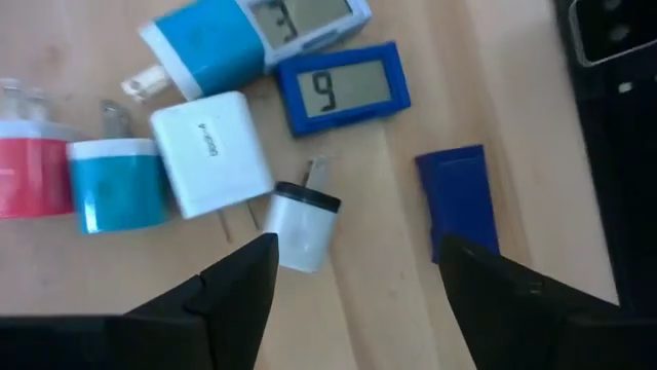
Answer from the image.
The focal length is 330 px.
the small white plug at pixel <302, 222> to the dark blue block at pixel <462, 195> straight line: 9.3 centimetres
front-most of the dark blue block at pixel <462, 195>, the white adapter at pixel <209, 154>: the white adapter
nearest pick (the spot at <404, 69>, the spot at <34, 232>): the spot at <34, 232>
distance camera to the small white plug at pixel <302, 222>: 13.7 centimetres
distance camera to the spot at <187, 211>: 12.7 centimetres
